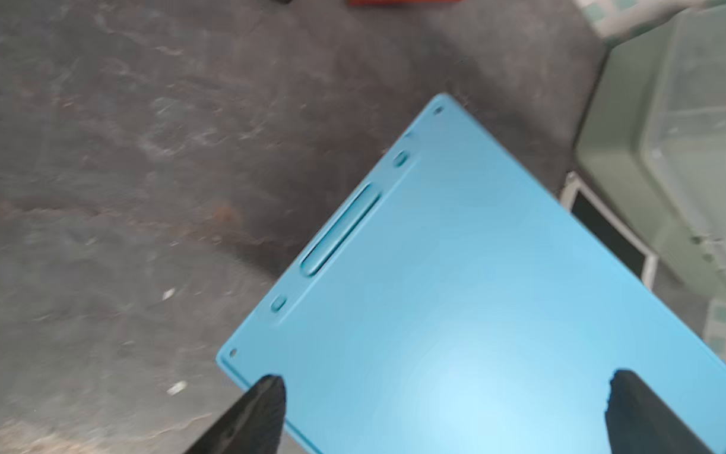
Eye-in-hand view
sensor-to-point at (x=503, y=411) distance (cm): 22.7
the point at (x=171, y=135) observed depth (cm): 30.5
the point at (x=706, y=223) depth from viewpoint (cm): 41.7
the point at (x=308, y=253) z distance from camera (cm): 22.6
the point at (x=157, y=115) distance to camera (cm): 30.1
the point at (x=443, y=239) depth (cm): 22.5
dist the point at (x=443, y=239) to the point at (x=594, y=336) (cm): 10.6
